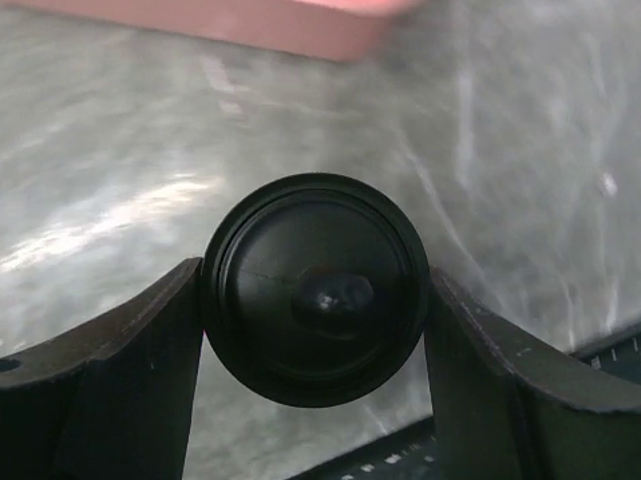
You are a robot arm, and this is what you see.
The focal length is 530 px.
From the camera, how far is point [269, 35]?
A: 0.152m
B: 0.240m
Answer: B: 0.240m
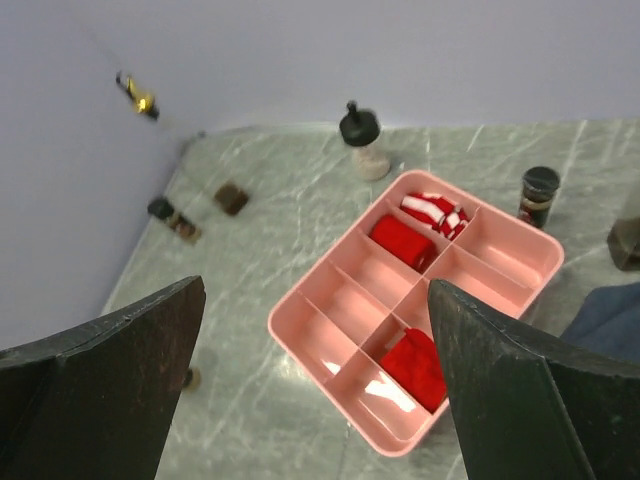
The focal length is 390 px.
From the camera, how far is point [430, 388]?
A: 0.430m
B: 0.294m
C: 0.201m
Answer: A: 0.430m
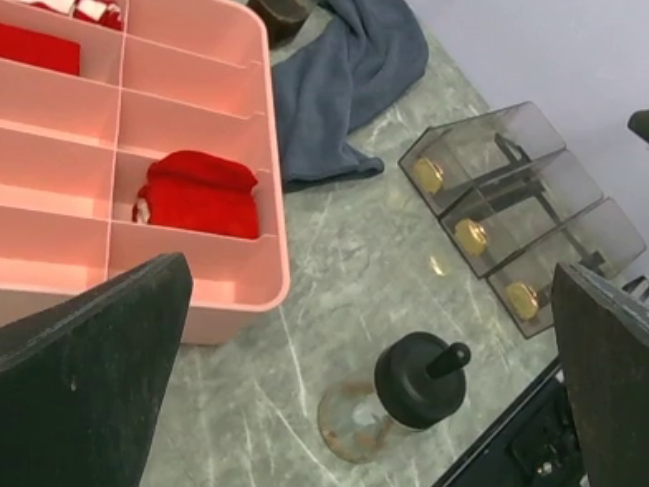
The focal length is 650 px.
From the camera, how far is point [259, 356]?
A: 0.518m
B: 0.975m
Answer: A: 0.518m
